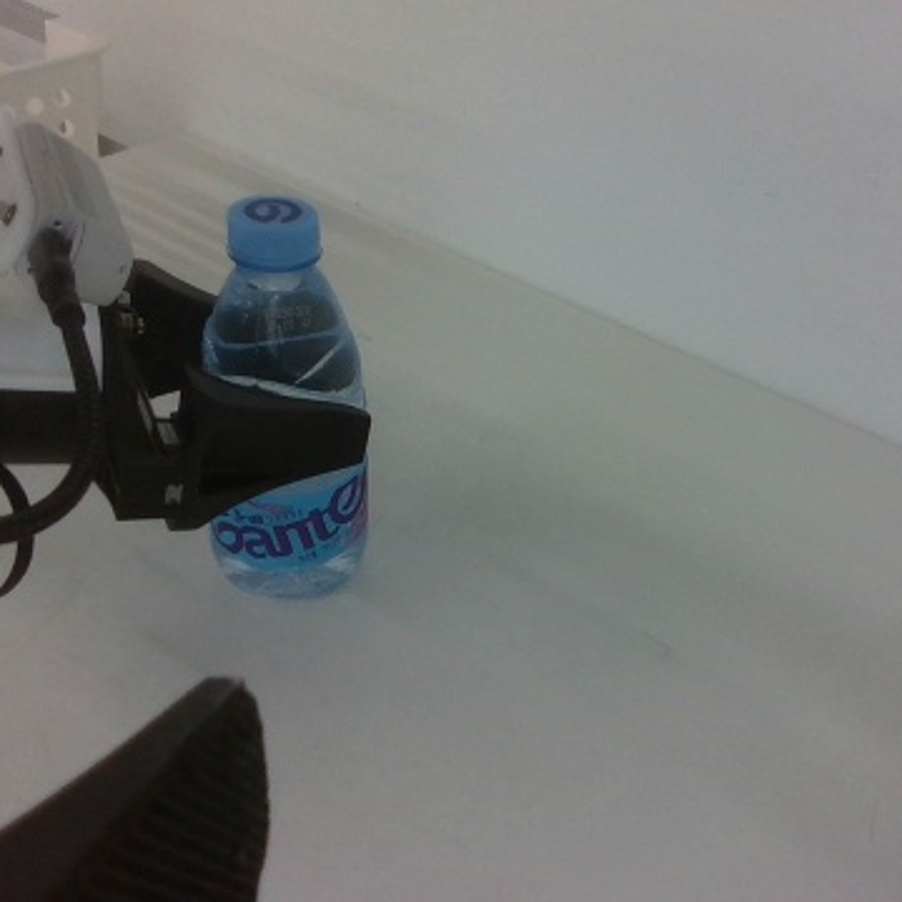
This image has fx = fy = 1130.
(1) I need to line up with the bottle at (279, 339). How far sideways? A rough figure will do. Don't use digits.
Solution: ten centimetres to the left
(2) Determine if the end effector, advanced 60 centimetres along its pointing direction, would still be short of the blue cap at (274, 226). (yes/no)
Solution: no
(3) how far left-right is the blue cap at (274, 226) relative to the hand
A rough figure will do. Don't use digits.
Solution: ten centimetres to the left
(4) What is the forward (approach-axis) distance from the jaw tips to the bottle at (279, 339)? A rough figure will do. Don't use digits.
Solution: twenty-nine centimetres
